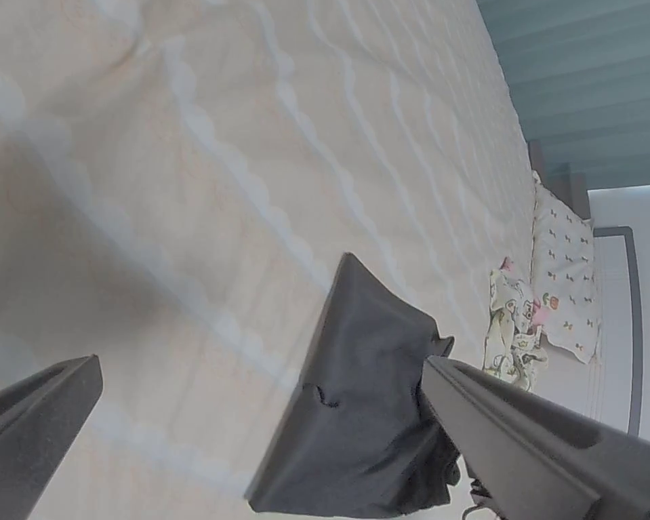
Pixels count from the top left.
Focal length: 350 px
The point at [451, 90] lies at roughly five hundred fifty-nine millimetres from the camera.
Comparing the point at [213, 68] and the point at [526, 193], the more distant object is the point at [526, 193].
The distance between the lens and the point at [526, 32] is one thousand two hundred thirty-eight millimetres.
